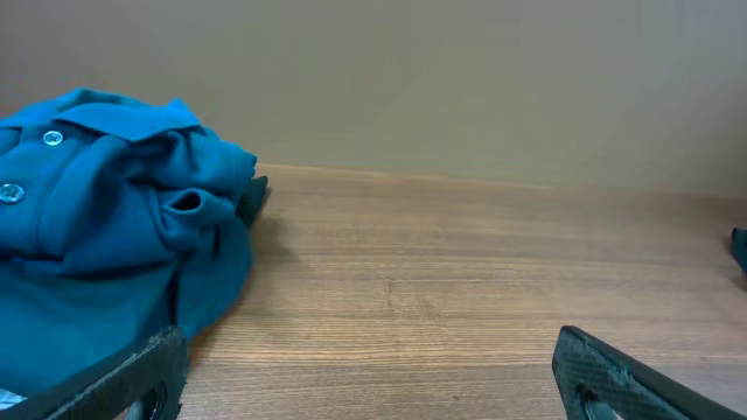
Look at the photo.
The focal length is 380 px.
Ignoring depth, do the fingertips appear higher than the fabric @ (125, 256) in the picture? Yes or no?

no

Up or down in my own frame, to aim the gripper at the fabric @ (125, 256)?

down

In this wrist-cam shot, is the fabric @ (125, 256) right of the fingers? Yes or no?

no

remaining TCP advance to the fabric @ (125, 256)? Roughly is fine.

14 centimeters

